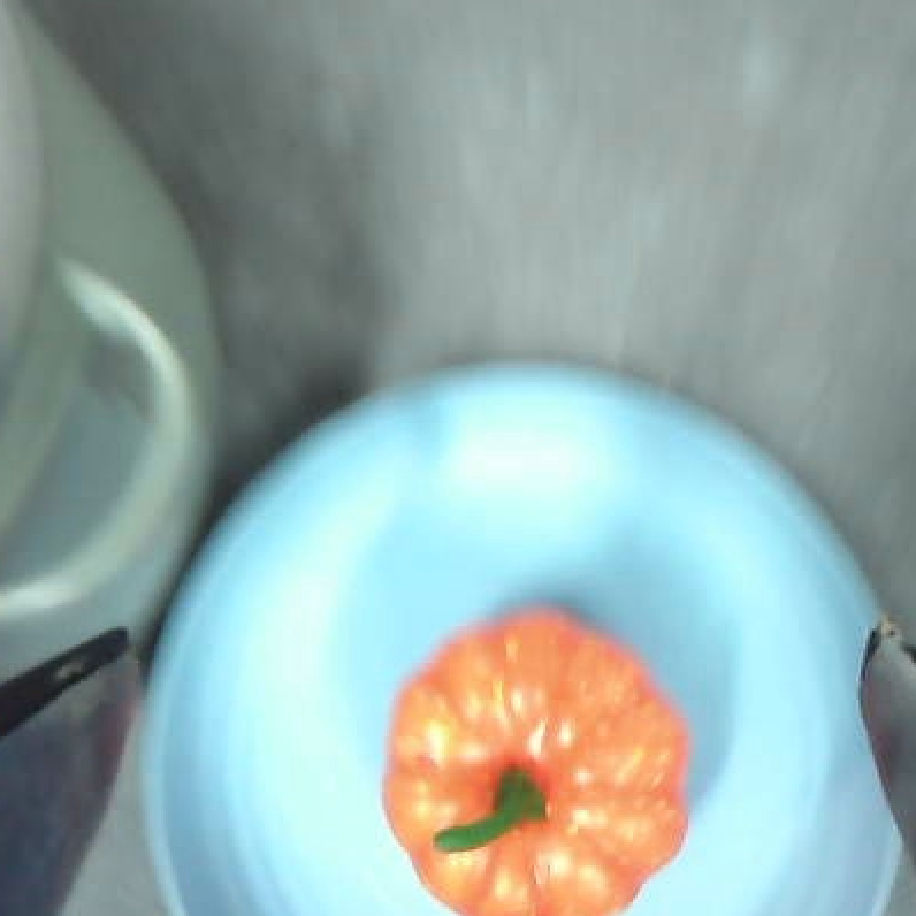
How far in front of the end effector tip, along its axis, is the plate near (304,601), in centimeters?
15.7cm
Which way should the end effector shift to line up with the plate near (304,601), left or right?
Left
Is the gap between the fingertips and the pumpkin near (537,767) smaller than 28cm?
Yes
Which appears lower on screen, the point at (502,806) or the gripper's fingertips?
The point at (502,806)
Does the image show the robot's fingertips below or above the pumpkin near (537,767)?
Above
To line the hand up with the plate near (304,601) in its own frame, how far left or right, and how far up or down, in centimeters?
Left: 5.9cm, down: 7.9cm
